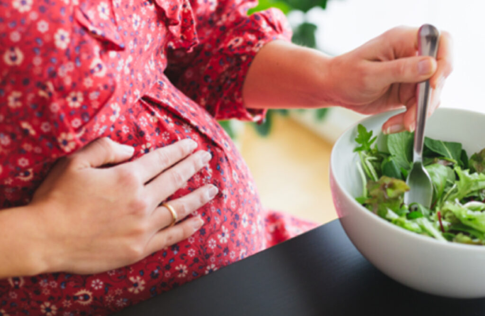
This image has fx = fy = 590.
Find the distance between the metal fork at <424, 96> and the camera. In centimetres, please.
56.6 cm
Find the distance between the spot at <141, 227> and the camera. In centimetres, please.
57.6 cm
Find the distance between the spot at <391, 188> and the camera. In centimetres, please.
52.7 cm
